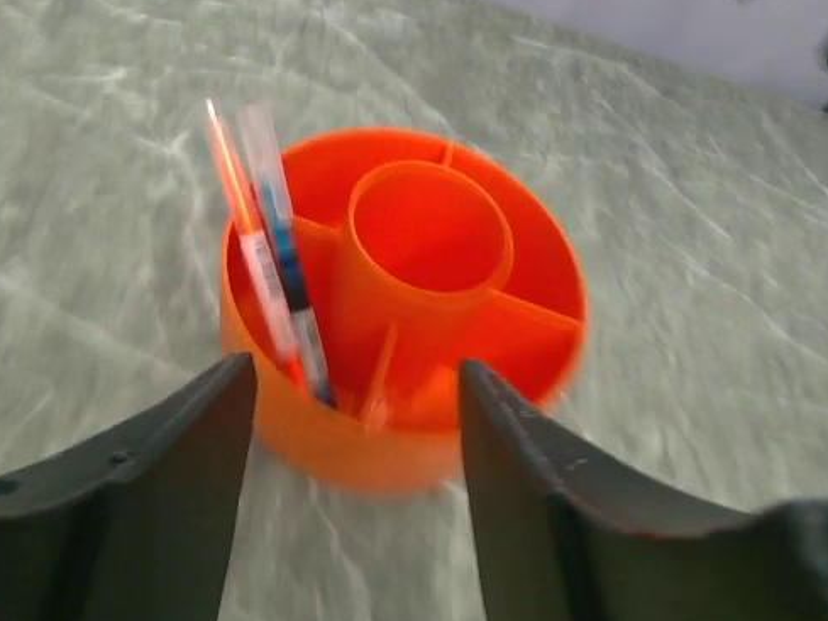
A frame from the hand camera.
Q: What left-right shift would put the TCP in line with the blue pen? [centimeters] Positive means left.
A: +4.2
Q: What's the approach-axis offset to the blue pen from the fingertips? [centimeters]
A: 12.1
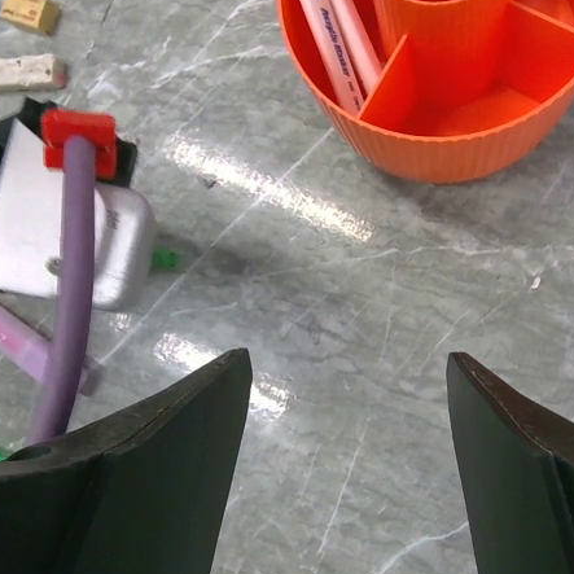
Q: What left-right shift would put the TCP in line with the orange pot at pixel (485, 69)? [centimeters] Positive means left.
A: -6.3
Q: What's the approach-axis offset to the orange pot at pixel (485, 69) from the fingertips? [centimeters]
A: 16.4
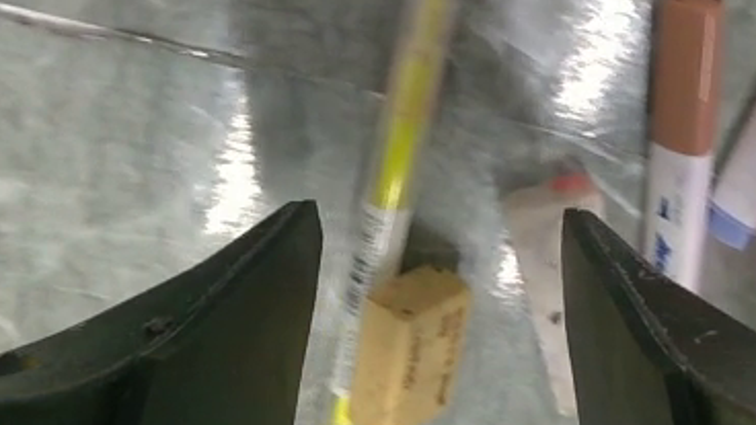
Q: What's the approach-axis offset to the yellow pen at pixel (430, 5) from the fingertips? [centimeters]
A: 3.5
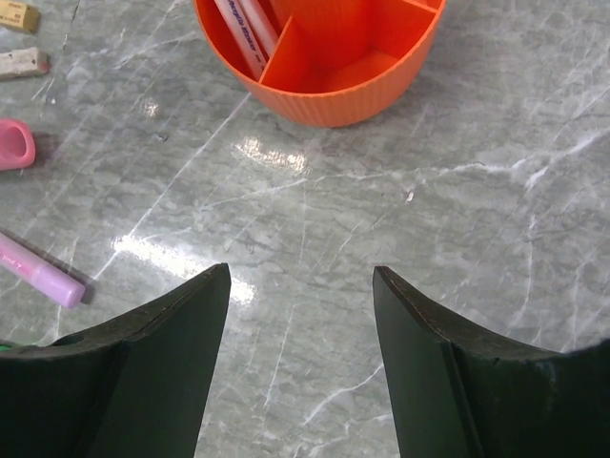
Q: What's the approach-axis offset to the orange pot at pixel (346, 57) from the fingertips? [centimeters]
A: 17.4
